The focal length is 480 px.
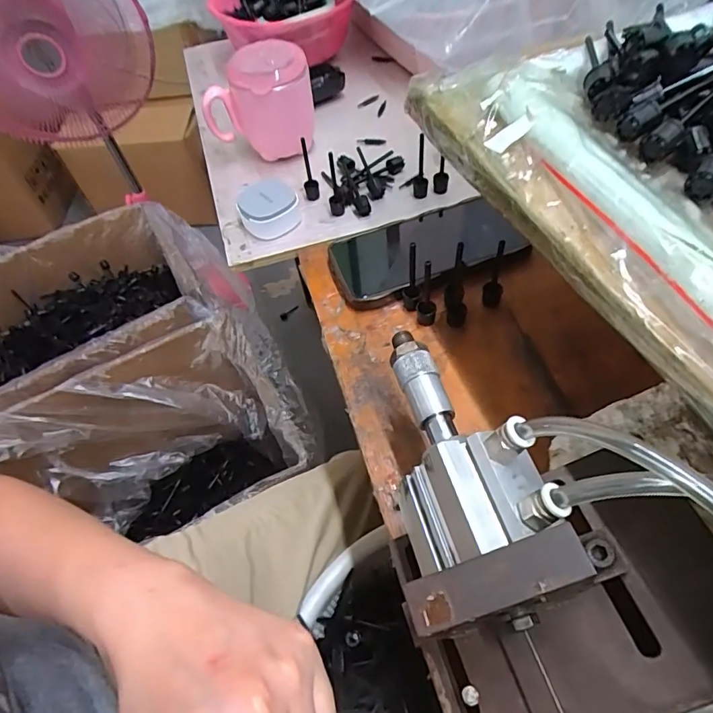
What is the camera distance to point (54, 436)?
0.72 metres

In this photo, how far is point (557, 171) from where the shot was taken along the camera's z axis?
0.23 meters

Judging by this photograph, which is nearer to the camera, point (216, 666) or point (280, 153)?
point (216, 666)

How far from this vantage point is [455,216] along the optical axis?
49.4cm

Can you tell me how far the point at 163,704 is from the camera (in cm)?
18.6

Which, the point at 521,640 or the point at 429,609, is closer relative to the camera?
the point at 429,609

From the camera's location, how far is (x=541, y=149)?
0.24 metres

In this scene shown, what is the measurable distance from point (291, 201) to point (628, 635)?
39.9 centimetres

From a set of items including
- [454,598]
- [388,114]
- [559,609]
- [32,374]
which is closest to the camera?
[454,598]

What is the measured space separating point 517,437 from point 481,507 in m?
0.03

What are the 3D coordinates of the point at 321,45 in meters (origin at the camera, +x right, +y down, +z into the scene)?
(-0.045, -0.399, 0.611)

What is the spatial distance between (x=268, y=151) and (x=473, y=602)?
0.49 m

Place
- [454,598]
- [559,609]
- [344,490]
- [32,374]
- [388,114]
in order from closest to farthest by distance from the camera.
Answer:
[454,598] < [559,609] < [344,490] < [388,114] < [32,374]

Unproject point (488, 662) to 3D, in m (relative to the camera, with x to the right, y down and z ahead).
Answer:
(0.063, 0.146, 0.228)

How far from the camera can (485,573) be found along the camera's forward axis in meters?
0.18

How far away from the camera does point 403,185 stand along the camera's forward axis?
48.1 cm

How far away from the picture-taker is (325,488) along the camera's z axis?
47.7 cm

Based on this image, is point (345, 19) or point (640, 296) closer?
point (640, 296)

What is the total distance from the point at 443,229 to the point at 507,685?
15.91 inches

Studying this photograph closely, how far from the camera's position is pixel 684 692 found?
0.20 m

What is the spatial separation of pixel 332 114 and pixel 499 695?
1.879ft

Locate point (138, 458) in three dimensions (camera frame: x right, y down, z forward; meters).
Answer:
(-0.381, 0.178, 0.832)

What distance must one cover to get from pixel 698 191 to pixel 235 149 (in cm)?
46.8
